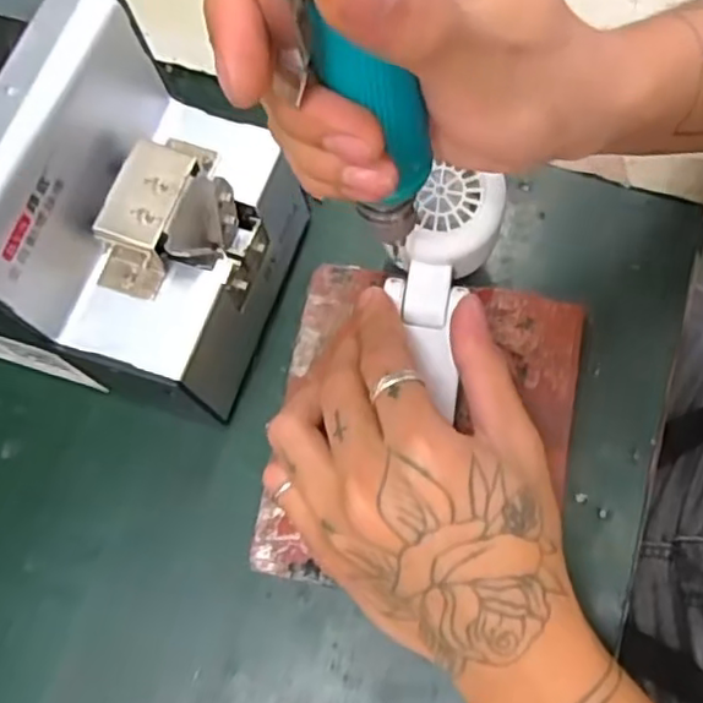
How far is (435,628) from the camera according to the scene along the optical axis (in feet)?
0.917

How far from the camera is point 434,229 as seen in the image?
329 mm

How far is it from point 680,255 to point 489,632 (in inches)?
9.46

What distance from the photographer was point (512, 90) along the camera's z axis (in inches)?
8.23

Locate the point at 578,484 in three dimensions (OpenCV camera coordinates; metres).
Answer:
(0.116, 0.066, 0.365)

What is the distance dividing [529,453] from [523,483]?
0.014 meters

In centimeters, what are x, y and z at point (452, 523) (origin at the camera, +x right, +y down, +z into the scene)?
(3.8, 6.0, 26.2)

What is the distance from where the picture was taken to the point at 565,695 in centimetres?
26.8

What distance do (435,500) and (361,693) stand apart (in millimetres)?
137

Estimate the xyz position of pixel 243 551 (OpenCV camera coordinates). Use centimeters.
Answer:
(-4.8, 9.8, 37.8)

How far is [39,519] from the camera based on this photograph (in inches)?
15.59

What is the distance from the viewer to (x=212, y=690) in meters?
0.358

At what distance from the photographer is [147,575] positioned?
38.2cm

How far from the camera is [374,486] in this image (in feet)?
0.876

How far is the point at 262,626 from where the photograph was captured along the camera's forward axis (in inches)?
14.25

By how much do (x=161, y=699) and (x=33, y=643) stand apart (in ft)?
0.223

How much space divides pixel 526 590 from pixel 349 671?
0.119 m
